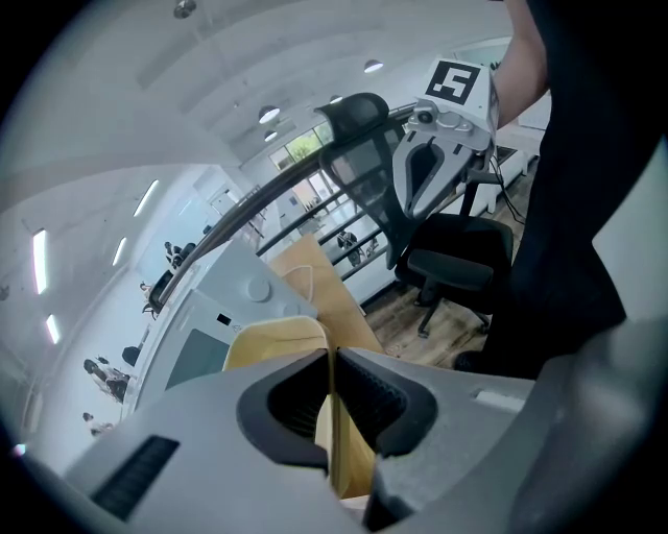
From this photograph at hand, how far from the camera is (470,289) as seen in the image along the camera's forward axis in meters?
0.32

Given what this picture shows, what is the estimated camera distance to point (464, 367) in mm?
569

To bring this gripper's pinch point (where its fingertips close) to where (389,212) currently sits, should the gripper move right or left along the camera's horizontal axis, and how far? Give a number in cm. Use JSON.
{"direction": "right", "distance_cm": 21.7}

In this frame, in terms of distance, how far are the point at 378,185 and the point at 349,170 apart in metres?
0.13

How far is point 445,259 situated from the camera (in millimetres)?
392

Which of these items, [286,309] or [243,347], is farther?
[286,309]

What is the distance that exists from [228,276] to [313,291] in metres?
0.26

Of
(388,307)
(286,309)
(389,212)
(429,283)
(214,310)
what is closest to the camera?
(214,310)

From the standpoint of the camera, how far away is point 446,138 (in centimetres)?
13.1

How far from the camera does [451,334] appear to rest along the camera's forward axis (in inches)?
29.83

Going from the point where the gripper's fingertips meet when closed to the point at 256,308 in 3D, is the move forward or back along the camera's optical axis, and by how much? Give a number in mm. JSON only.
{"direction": "forward", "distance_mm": 118}

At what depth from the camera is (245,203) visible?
2.049ft

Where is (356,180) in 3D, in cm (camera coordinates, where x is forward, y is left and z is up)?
(51.1, -7.9, 30.3)

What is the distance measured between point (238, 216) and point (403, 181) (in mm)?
701

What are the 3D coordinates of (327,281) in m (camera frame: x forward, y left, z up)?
(0.439, 0.019, -0.040)

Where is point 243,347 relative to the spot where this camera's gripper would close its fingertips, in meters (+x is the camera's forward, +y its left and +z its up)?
(0.039, 0.107, -0.036)

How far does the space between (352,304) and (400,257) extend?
1.633ft

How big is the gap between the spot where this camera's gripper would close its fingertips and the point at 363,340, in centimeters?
19.7

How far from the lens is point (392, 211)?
1.979ft

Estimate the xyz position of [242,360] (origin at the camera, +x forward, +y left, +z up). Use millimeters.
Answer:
(145, 101, -104)

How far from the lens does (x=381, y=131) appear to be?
0.51 metres

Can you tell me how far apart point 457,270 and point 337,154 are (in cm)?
50.9

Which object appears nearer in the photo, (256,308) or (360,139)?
(256,308)

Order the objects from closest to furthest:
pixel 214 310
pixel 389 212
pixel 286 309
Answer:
pixel 214 310 < pixel 286 309 < pixel 389 212

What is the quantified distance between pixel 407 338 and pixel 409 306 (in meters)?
0.22

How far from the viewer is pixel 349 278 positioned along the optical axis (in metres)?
1.24

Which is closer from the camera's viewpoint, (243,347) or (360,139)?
(243,347)
